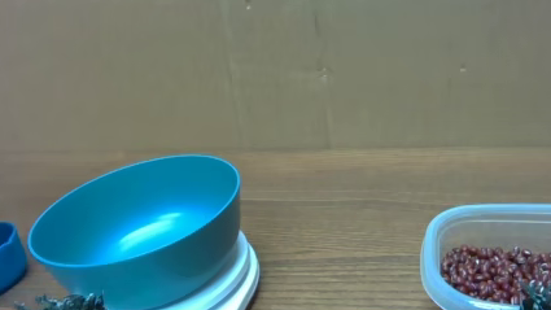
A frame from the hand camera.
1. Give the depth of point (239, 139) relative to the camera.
Approximately 70.0 cm.
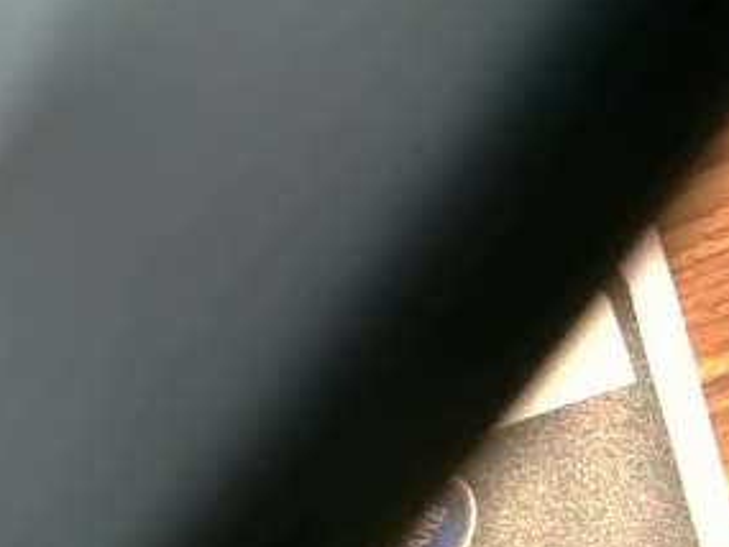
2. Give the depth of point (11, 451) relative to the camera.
Approximately 10.7 cm.
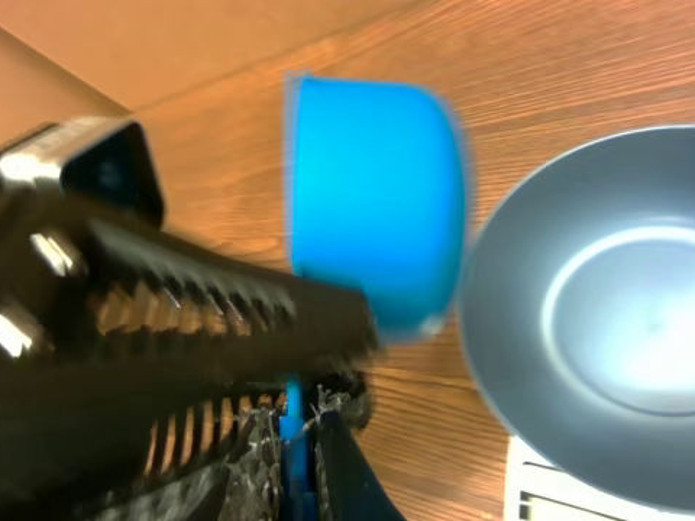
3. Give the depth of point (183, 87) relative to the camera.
Approximately 67.8 cm.
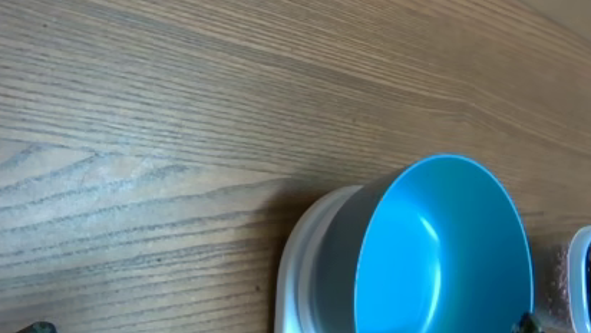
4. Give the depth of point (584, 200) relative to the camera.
Approximately 61.0 cm.
